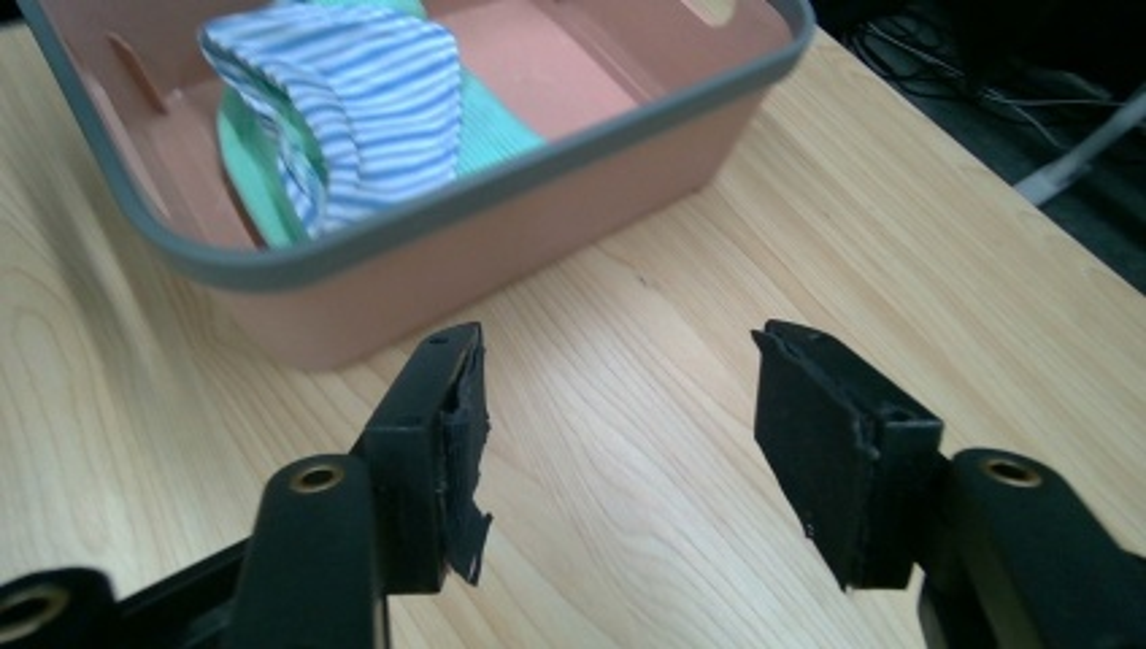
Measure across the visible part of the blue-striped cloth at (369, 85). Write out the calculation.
True size ≈ 9.4 cm
Edges: (264, 129), (454, 50)
Apparent size = sqrt((454 - 264)^2 + (129 - 50)^2) = 206 px
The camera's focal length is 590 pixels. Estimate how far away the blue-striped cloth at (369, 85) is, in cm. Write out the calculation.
Depth = focal length * true size / apparent size = 590 * 9.4 / 206 = 26.9 cm
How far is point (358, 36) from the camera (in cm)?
27.3
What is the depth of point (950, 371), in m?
0.28
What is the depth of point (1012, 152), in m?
1.46
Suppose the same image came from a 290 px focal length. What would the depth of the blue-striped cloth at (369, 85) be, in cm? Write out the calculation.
Depth = focal length * true size / apparent size = 290 * 9.4 / 206 = 13.2 cm
